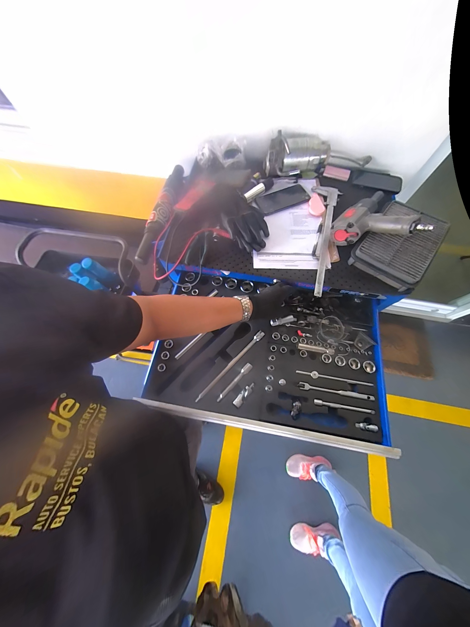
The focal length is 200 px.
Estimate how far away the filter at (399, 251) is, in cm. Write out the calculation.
Opposite edges: (419, 211), (380, 280)
Actual size ≈ 20.9 cm
Size in the image = √((419 - 380)² + (280 - 211)²) = 79 px
Distance = focal length · actual size / size in the image = 200 · 20.9 / 79 = 52.9 cm
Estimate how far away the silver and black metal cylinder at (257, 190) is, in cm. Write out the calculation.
Opposite edges: (245, 199), (273, 179)
Actual size ≈ 10.8 cm
Size in the image = √((273 - 245)² + (199 - 179)²) = 34 px
Distance = focal length · actual size / size in the image = 200 · 10.8 / 34 = 63.5 cm
